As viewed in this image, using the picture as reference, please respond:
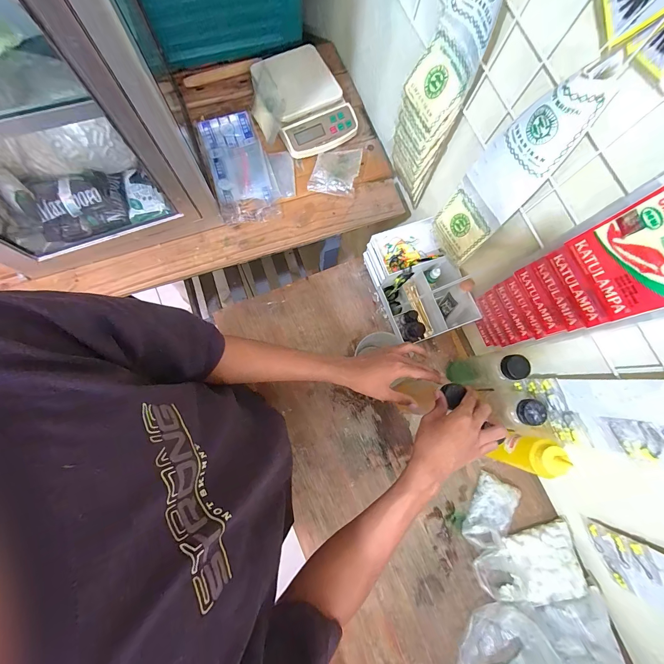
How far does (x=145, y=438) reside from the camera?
0.224 metres

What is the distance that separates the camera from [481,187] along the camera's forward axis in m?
0.437

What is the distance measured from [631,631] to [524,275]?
71.0cm

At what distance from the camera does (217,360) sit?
0.412m

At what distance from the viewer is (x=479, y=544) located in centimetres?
58.6

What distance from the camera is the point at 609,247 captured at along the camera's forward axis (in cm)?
30.7

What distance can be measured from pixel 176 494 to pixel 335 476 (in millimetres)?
438

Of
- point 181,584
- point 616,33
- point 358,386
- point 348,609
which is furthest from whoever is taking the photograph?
point 358,386

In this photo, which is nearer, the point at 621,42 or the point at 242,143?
the point at 621,42

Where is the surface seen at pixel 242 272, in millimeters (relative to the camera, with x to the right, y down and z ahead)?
(-294, -195, 998)

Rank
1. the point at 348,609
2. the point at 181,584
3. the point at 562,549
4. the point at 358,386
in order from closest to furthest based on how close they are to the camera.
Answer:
the point at 181,584 < the point at 348,609 < the point at 358,386 < the point at 562,549

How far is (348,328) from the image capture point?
660 mm

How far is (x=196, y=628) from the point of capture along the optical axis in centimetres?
19.2

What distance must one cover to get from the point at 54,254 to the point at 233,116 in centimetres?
42.2

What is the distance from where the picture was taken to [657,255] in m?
0.276

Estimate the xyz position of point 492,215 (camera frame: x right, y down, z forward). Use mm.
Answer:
(235, -171, 443)

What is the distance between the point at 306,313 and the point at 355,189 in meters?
0.280

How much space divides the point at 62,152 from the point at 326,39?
626 mm

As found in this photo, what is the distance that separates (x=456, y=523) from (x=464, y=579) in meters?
0.096

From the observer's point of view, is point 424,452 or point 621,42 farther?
point 424,452

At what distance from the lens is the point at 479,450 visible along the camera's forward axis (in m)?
0.412

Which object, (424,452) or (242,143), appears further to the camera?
(242,143)

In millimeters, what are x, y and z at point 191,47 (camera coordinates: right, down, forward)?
(-291, -591, 628)
